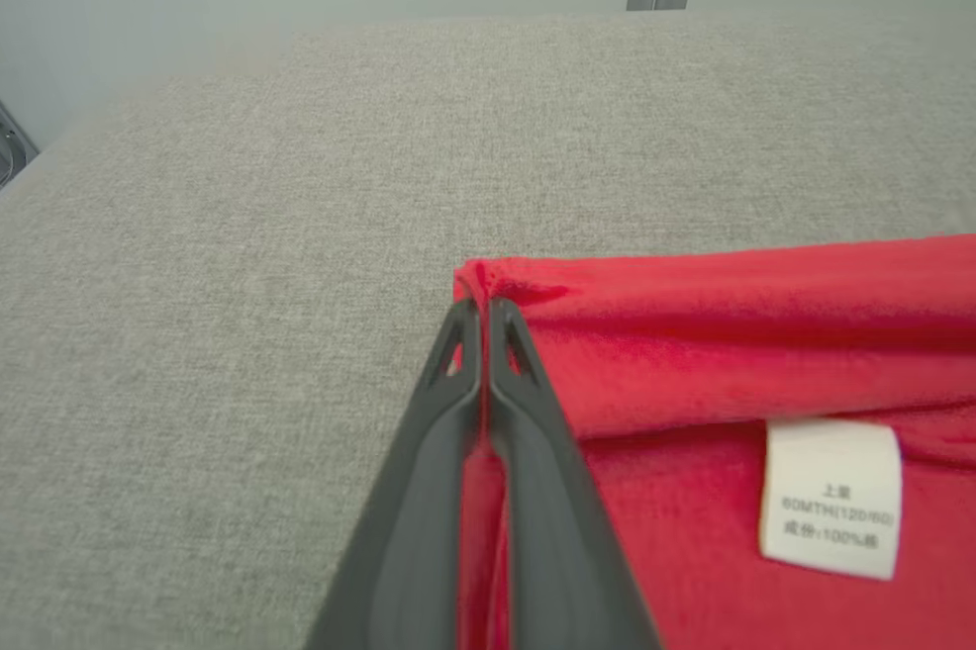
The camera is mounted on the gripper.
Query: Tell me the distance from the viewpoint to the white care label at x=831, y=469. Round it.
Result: approx. 10 centimeters
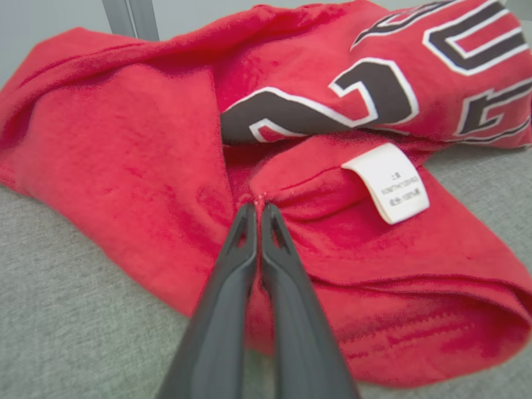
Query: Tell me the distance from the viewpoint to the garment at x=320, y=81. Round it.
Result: approx. 12 centimeters
